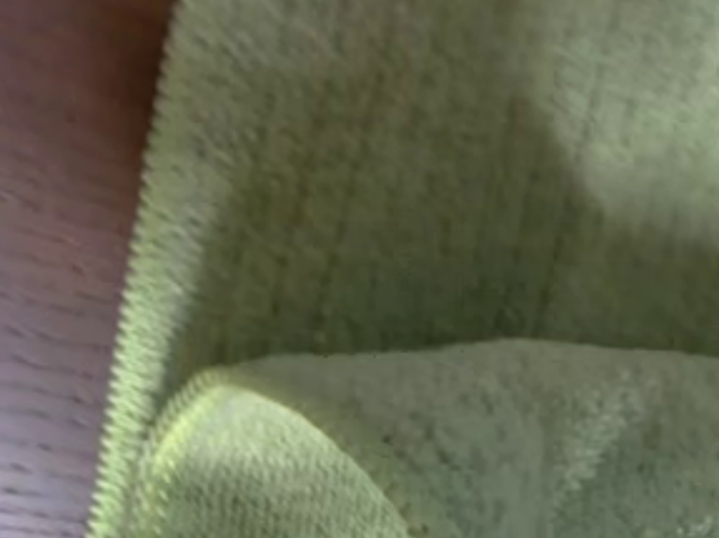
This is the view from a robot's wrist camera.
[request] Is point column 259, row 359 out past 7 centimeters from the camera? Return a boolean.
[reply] true
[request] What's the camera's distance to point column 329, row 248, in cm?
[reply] about 14.2 centimeters
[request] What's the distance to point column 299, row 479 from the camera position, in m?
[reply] about 0.143 meters
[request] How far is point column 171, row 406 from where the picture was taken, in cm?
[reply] about 13.9 centimeters
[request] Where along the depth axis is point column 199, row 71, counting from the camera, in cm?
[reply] about 13.2 centimeters
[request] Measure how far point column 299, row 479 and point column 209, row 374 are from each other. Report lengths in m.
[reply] about 0.025 meters
